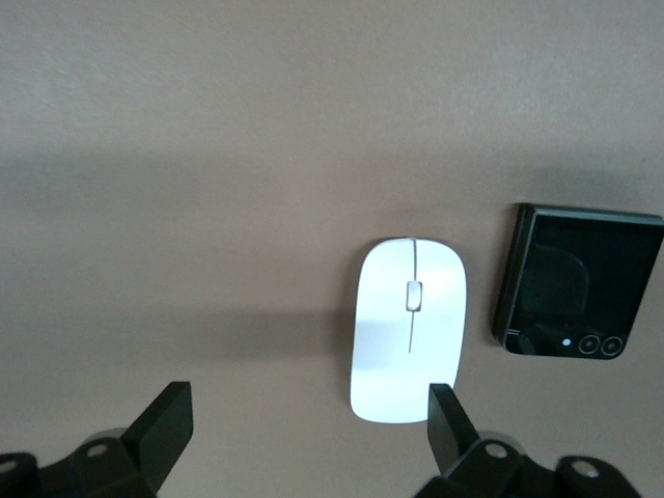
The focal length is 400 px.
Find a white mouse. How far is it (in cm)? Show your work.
Pixel: (408, 330)
Edge pixels: (353, 327), (463, 335)
Size in pixels = sqrt((463 - 353)**2 + (335 - 327)**2) = 110 px
True size ~ 5.7 cm
Depth = focal length * true size / size in pixels = 400 * 5.7 / 110 = 20.7 cm
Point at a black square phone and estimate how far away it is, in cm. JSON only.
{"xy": [578, 279], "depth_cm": 20.9}
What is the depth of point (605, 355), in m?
0.223
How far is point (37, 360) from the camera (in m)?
0.227
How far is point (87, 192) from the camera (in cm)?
20.3
